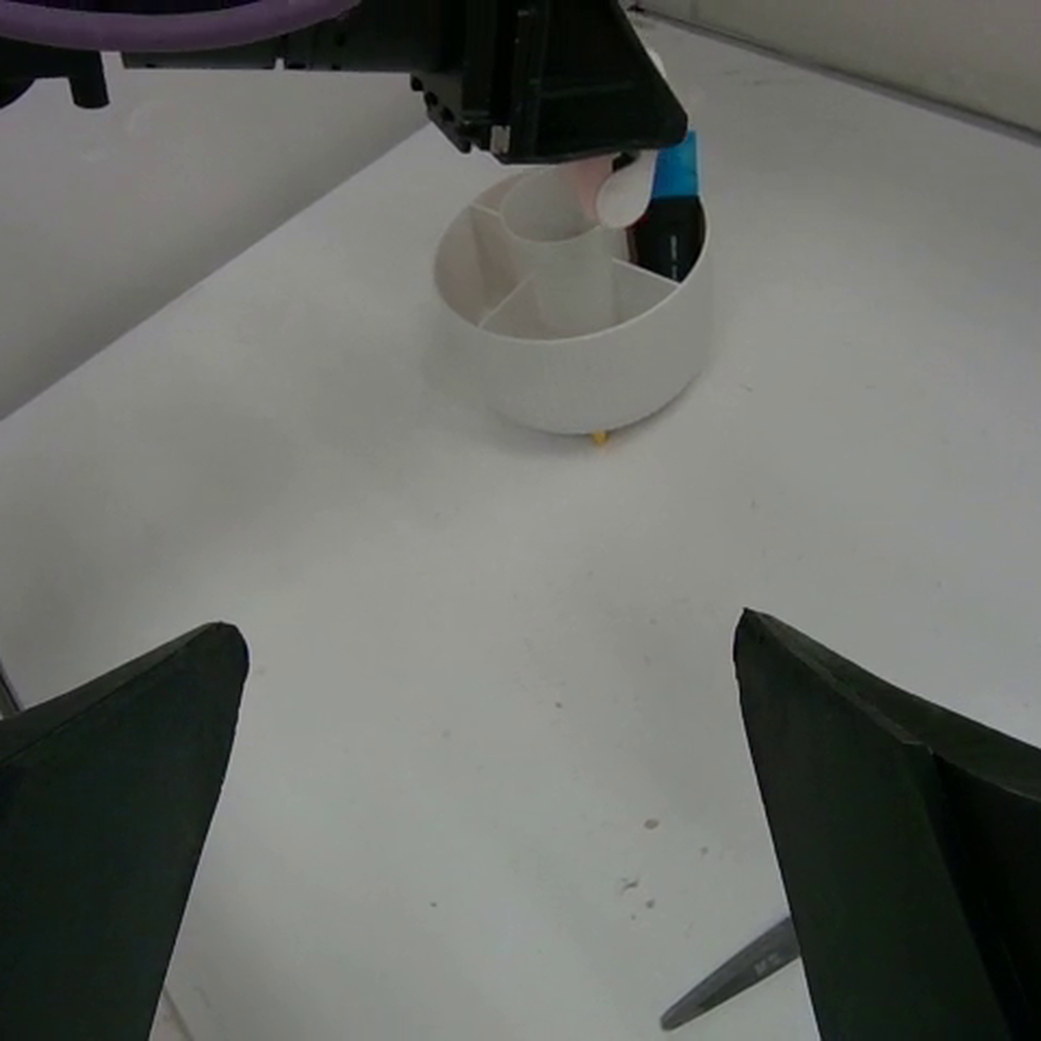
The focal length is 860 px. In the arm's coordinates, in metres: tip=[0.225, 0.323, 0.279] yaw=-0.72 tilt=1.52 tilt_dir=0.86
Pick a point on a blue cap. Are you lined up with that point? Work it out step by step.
Blue cap: pixel (675, 174)
Going straight down, the gripper lands at: (636, 941)
Gap right in the image ≈ 0.062 m
Gap up in the image ≈ 0.335 m
Image right, in the arm's axes = (cos(yaw), sin(yaw)) = (cos(-0.72), sin(-0.72)) = (0.752, -0.659)
Image up, in the arm's axes = (-sin(yaw), cos(yaw)) = (0.659, 0.752)
Move = gap right × image right + gap up × image up = 0.062 × (0.752, -0.659) + 0.335 × (0.659, 0.752) = (0.267, 0.211) m
Target = tip + move = (0.225, 0.323) + (0.267, 0.211) = (0.492, 0.534) m
Length of the move = √(0.267² + 0.211²) = 0.340 m
Lined up (within 0.02 m)? 0.340 ≥ 0.02, so no
